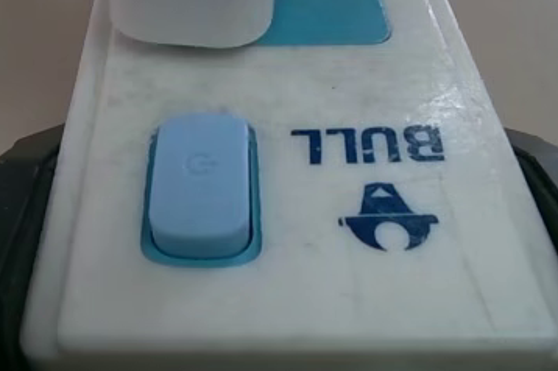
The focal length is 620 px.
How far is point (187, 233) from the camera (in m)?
0.064
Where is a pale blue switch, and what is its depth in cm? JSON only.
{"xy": [198, 206], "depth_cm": 6.6}
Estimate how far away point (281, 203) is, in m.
0.069
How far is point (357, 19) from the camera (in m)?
0.090
